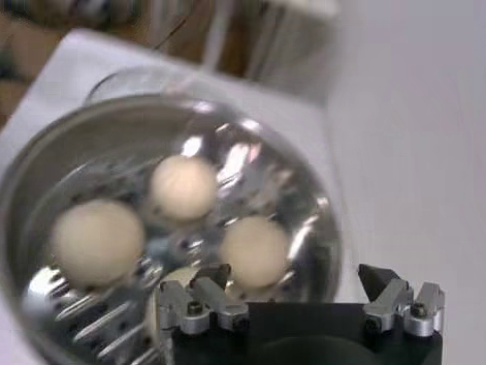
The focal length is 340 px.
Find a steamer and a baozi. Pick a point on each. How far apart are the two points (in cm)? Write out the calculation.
Steamer: pixel (27, 175), depth ≈ 27.9 cm
Baozi: pixel (98, 239), depth ≈ 28.0 cm
Offset across the image ≈ 8.0 cm
Depth offset = 28.0 - 27.9 = 0.1 cm
Total distance = √(offset across the image² + depth offset²) = √(8.0² + 0.1²) = 8.0 cm
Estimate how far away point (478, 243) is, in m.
0.394
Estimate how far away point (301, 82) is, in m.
1.125
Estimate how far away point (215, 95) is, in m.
0.760
